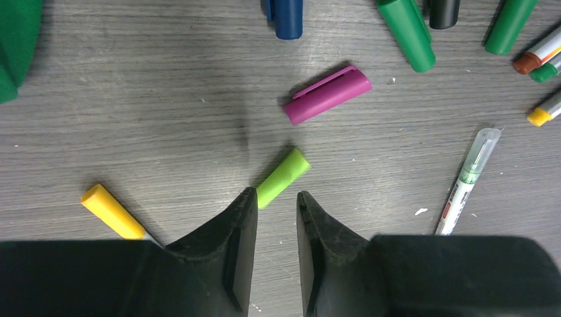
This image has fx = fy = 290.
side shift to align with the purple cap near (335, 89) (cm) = right by 2.8
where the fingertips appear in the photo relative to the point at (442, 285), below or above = above
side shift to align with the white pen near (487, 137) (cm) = right by 13.6
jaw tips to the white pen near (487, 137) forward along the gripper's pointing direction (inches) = 1.8
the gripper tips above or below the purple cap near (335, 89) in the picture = below
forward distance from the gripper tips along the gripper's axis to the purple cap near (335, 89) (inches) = 1.1
